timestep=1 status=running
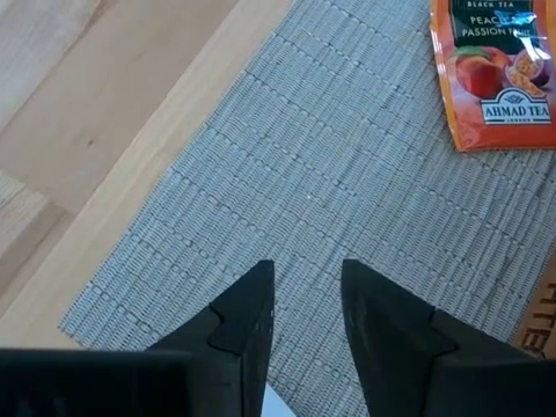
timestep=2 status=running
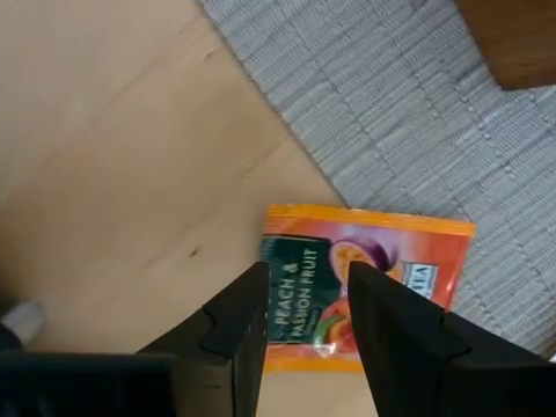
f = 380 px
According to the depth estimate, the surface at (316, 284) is 0.134 metres from the camera.
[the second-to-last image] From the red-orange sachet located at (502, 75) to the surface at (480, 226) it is 0.076 metres.
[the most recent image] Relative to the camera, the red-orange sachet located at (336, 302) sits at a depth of 0.136 metres.
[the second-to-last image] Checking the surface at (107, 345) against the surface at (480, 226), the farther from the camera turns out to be the surface at (480, 226).
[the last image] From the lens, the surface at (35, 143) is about 0.111 metres away.
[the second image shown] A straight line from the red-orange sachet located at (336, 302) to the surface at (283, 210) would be 0.040 metres long.
